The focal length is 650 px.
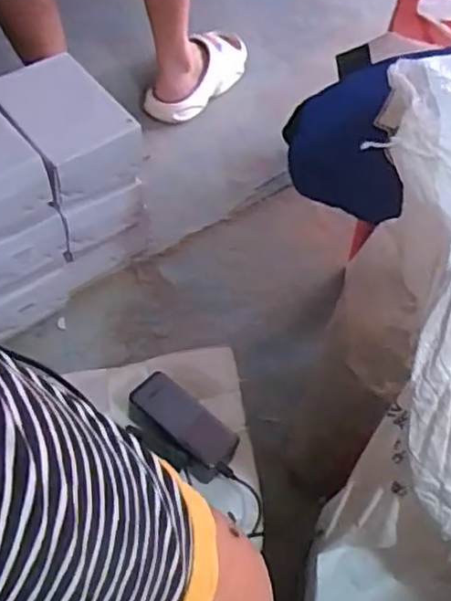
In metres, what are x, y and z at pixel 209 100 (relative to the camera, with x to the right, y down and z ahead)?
(-0.032, -0.394, 1.321)

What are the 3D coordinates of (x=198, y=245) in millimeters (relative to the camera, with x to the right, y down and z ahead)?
(-47, -96, 1149)

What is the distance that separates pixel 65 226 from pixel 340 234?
1.656ft

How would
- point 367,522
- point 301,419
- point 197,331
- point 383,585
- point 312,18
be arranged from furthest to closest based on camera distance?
point 312,18 → point 197,331 → point 301,419 → point 383,585 → point 367,522

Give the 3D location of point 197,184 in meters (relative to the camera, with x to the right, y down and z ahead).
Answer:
(-0.052, -0.213, 1.222)

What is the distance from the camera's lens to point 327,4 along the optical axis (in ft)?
5.020

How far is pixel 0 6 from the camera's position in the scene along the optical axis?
3.052 ft

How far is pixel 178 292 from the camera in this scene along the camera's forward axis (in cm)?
109.6

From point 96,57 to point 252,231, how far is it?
1.884 ft

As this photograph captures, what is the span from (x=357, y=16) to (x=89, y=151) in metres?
0.873

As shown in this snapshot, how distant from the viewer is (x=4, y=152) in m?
0.789

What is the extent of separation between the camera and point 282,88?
52.70 inches

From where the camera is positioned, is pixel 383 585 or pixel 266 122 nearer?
pixel 383 585

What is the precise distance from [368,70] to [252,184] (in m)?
0.344

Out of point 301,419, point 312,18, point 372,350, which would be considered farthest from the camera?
point 312,18

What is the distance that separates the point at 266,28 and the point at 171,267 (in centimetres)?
70.9

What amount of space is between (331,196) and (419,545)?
52.7cm

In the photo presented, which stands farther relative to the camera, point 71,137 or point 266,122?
point 266,122

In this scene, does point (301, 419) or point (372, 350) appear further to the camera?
point (301, 419)

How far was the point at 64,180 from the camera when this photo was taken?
0.846m

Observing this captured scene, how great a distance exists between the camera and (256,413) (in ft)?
3.334

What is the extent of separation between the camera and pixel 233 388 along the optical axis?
30.74 inches

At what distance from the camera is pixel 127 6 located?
142.6 cm
